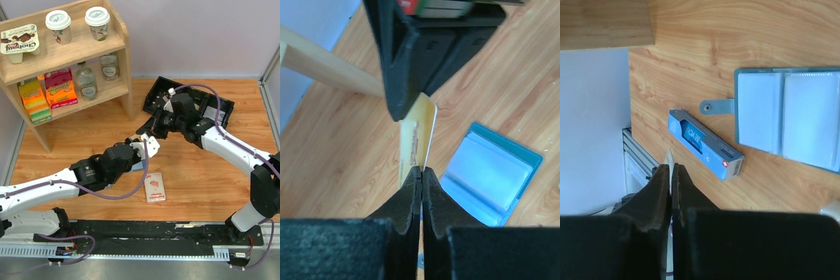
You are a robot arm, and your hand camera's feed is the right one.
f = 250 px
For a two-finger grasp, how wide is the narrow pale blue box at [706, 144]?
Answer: 4.7 centimetres
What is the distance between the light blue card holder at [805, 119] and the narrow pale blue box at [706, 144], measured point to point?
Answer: 15.2 centimetres
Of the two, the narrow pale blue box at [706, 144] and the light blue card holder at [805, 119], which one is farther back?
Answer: The narrow pale blue box
